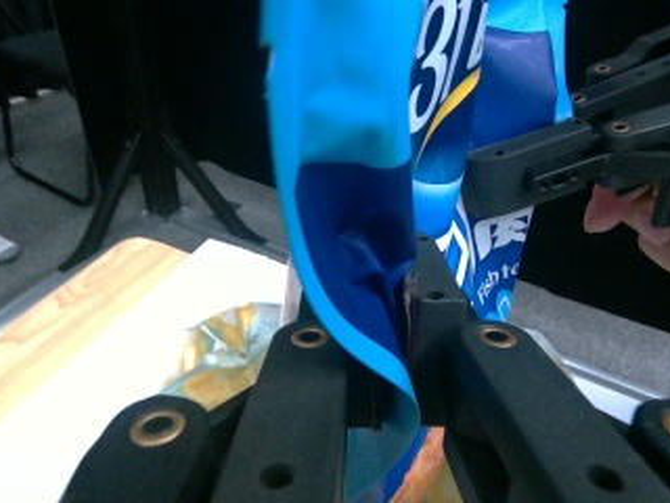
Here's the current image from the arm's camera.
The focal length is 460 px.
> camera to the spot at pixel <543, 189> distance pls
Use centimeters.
15.7 centimeters.
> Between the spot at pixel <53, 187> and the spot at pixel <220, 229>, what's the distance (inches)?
24.1 inches.
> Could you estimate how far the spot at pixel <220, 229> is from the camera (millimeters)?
1494 millimeters.
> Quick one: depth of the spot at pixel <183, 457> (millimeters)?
53 millimeters.
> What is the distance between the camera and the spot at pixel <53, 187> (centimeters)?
154.9 centimeters.
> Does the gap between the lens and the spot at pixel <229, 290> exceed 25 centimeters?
Yes.
